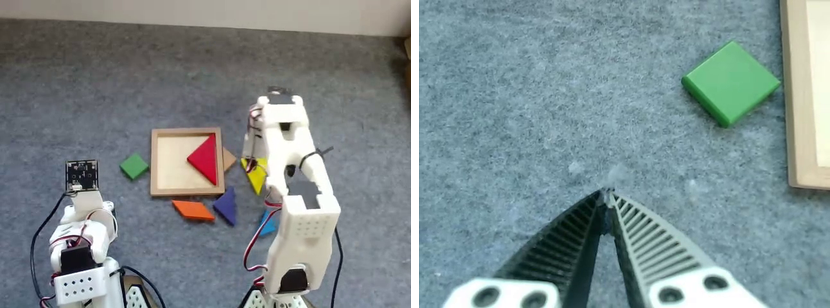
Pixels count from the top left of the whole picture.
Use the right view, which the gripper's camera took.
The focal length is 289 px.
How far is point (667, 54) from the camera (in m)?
0.164
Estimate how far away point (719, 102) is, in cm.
14.5
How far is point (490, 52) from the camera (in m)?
0.176
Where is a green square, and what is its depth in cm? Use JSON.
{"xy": [732, 82], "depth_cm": 14.7}
